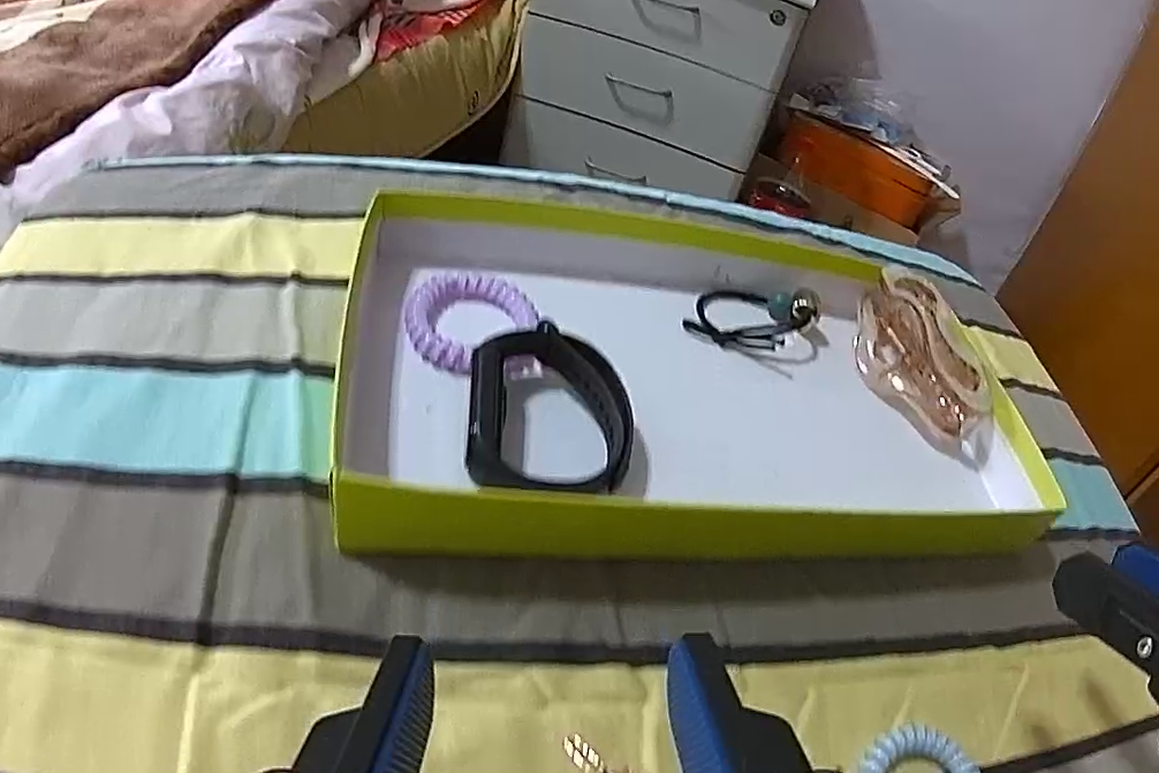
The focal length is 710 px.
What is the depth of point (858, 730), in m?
0.194
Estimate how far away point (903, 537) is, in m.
0.226
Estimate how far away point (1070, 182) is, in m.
1.036
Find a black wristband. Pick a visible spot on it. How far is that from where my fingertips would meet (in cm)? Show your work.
Where the fingertips would meet: pixel (546, 656), depth ≈ 13.1 cm
Black wristband: pixel (567, 357), depth ≈ 24.1 cm
Forward = object depth − fingertip depth = 24.1 − 13.1 = 11.0 cm
Right of the fingertips ≈ 0.7 cm
Down from the fingertips ≈ -7.4 cm
Distance = √(forward² + right² + down²) = √(11.0² + 0.7² + (-7.4)²) = 13.3 cm
